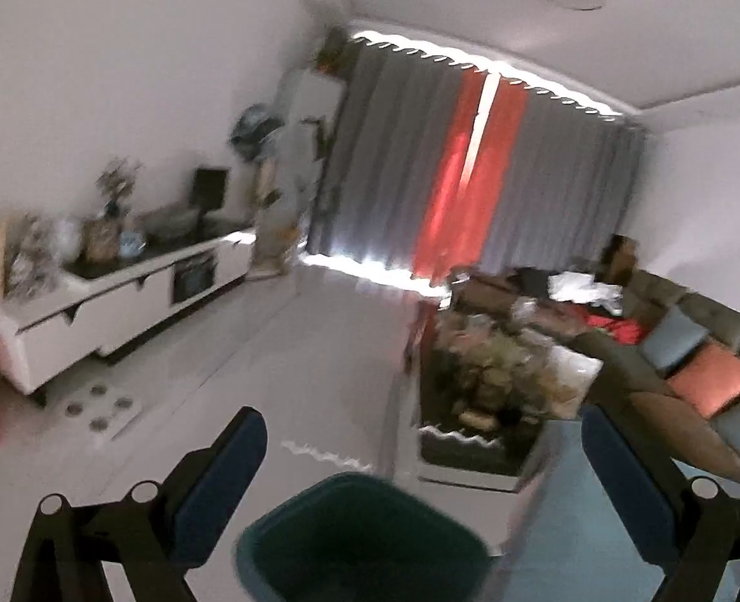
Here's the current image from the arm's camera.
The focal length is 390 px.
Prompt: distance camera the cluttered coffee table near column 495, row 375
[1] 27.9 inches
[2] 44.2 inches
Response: 2

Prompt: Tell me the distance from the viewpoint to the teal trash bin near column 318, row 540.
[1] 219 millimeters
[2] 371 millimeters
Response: 2

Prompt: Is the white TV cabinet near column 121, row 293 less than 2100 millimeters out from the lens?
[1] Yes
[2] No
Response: 1

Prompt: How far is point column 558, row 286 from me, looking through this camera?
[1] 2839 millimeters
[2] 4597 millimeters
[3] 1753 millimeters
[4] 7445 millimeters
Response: 1

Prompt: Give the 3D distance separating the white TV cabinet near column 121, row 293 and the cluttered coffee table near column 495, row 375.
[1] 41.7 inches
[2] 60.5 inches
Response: 2

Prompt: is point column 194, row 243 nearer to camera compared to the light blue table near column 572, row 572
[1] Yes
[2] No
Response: 2

